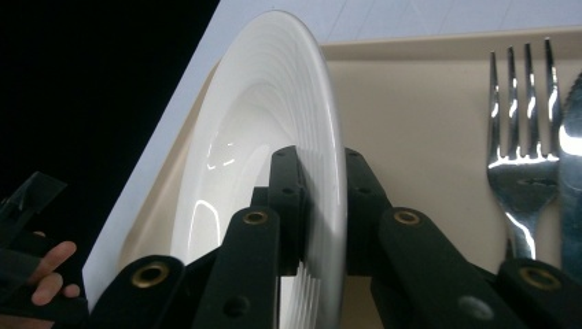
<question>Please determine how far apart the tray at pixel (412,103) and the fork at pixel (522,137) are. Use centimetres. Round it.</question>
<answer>About 5cm</answer>
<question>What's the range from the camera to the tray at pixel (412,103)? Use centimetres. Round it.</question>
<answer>About 16cm</answer>
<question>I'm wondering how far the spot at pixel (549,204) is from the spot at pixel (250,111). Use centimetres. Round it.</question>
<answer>About 15cm</answer>
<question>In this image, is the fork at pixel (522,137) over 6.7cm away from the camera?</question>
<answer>Yes</answer>
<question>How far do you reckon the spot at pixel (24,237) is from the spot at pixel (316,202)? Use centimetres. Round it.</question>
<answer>About 32cm</answer>
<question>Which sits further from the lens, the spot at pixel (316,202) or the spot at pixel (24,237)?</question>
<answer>The spot at pixel (24,237)</answer>
